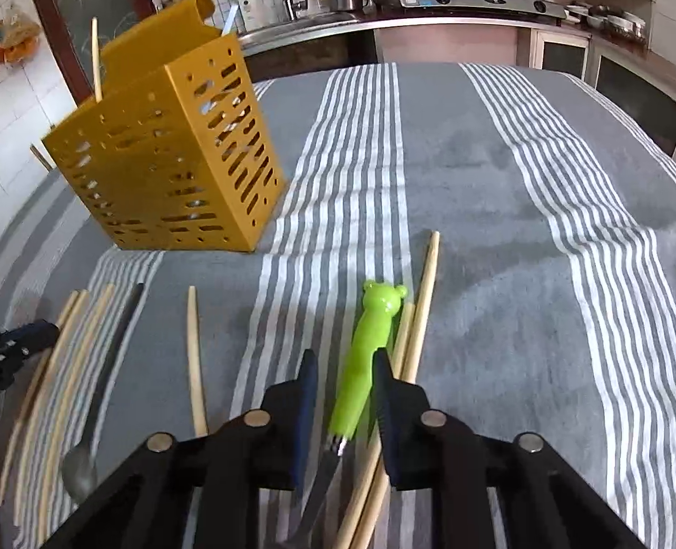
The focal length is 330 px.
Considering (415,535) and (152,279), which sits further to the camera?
(152,279)

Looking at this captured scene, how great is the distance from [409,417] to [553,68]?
139.9cm

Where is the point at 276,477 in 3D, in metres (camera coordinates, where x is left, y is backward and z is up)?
(0.015, -0.064, -0.048)

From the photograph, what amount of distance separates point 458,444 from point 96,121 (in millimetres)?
230

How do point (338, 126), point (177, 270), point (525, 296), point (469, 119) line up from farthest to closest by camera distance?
point (338, 126), point (469, 119), point (177, 270), point (525, 296)

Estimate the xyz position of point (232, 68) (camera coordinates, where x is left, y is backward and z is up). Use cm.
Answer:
(6.5, -16.0, 12.4)

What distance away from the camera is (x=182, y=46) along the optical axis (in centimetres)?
16.5

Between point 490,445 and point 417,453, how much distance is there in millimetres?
20

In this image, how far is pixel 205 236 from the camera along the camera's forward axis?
0.21m

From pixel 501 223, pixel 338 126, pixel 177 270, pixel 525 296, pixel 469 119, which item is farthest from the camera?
pixel 338 126

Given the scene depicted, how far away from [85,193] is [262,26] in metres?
1.35

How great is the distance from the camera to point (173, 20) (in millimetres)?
149

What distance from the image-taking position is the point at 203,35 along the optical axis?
15.8 cm

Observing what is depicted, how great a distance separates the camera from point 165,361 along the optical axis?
167 millimetres

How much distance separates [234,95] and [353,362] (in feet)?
0.54

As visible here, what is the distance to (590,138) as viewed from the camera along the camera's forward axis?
0.22 m

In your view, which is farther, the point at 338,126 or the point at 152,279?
the point at 338,126

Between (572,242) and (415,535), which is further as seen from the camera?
(572,242)

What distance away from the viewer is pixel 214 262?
0.21 m

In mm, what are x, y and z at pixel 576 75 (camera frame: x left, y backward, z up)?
(-974, -860, 819)

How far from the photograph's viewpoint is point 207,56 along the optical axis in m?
0.14

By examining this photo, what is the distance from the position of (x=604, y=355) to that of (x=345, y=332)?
0.14 meters

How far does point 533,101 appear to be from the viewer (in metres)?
0.28
